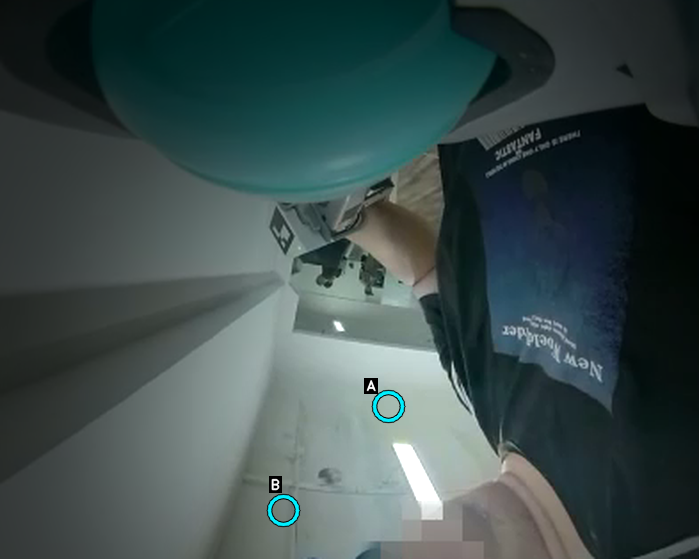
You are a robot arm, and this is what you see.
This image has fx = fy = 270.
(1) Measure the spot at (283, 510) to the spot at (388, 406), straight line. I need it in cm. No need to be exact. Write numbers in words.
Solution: two hundred seventeen centimetres
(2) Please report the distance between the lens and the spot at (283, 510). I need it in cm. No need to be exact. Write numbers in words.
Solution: one hundred sixty-three centimetres
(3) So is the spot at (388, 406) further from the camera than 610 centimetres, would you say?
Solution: no
